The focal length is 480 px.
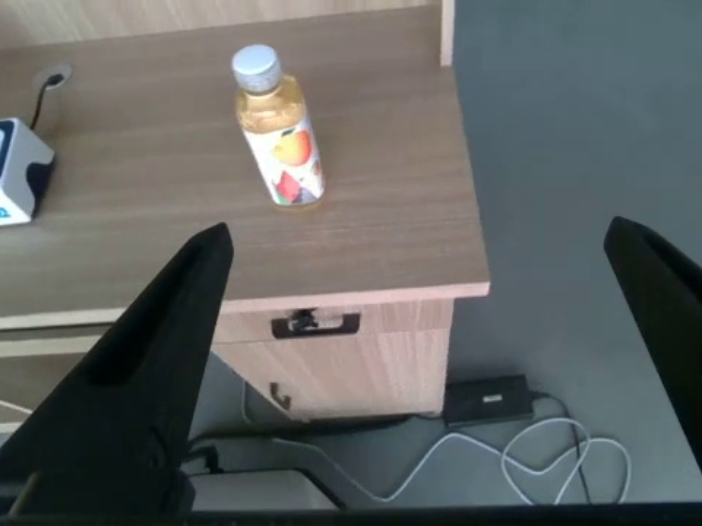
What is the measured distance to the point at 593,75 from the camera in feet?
5.215

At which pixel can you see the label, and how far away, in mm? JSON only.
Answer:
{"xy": [290, 158], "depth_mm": 465}

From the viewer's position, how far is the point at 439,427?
3.565 feet

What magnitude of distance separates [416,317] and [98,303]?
0.343 m

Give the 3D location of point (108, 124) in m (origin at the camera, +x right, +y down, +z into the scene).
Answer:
(-0.325, -0.186, 0.661)

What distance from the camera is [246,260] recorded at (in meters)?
0.514

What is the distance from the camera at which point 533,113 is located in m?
1.540

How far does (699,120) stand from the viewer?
143.9cm

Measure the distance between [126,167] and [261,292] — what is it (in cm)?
27.2

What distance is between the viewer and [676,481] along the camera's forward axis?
3.189ft

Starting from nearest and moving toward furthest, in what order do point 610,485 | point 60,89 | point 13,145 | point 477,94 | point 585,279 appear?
point 13,145 < point 60,89 < point 610,485 < point 585,279 < point 477,94

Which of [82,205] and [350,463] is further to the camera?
[350,463]

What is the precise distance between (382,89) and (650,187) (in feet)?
3.596

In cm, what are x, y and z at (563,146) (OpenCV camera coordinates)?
(66.0, -36.2, 145.5)

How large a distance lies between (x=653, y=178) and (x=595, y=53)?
1.884ft

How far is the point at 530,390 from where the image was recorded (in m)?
1.076

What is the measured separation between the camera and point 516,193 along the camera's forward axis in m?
1.388
